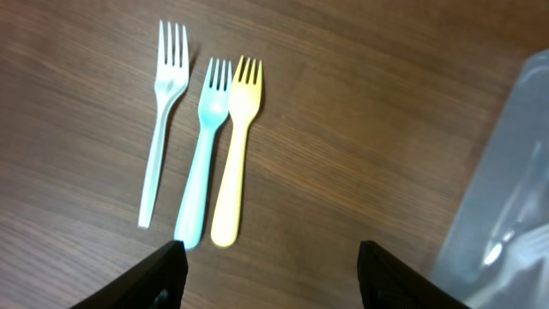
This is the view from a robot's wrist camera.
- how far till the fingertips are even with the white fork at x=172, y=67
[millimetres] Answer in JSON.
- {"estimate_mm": 169}
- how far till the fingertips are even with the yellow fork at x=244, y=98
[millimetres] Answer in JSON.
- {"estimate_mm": 153}
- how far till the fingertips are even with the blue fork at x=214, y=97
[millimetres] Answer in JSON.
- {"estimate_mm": 158}
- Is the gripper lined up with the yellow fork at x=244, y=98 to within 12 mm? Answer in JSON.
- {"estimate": false}
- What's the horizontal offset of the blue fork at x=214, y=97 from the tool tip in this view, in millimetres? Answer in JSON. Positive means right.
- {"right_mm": -49}
